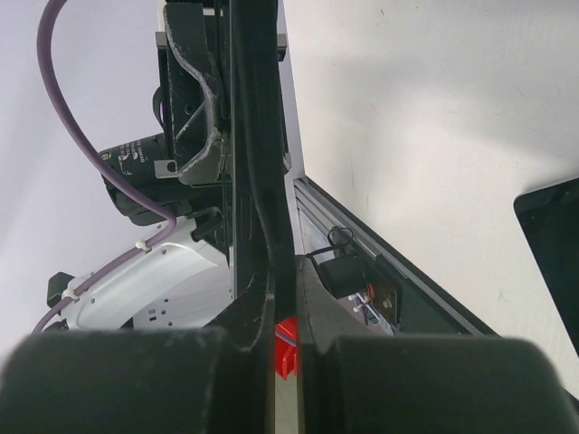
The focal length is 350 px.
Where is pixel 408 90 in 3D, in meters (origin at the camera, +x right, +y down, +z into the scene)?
(0.114, -0.127, 0.340)

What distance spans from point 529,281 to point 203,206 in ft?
0.875

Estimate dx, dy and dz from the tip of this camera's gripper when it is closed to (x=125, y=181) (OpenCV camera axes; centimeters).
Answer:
(-11.9, -4.7, 10.5)

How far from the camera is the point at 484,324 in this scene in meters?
0.333

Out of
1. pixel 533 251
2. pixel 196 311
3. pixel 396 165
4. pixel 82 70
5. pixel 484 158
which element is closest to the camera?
pixel 533 251

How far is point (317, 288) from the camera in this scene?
4.12 inches

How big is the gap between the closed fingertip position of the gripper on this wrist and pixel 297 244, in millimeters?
748

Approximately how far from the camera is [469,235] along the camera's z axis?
31.7 cm

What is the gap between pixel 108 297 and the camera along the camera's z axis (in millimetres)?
338

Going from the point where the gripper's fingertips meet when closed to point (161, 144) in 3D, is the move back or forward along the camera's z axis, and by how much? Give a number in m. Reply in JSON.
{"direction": "forward", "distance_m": 0.113}

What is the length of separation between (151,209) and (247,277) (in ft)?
0.560

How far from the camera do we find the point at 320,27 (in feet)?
1.563

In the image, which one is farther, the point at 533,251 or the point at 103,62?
the point at 103,62

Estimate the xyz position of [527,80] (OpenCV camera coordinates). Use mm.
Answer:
(153, -92, 226)

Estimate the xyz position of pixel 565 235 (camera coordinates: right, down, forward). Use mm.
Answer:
(177, 9, 225)

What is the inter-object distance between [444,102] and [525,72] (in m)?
0.076

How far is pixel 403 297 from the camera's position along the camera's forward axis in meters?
0.461

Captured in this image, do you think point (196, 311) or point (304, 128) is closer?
point (196, 311)

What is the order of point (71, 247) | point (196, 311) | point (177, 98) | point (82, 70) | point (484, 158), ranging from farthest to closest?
point (71, 247) > point (82, 70) > point (196, 311) > point (484, 158) > point (177, 98)

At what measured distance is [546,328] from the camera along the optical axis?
0.872ft

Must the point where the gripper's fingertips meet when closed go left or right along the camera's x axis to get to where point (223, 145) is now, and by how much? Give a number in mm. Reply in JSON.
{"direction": "left", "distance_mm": 27}

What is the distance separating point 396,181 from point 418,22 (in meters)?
0.164

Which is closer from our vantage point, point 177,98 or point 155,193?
point 177,98

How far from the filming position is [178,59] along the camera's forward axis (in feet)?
0.562

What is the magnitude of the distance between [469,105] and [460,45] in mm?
45

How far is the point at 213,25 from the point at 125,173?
128 mm

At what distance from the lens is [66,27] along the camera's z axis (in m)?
0.548
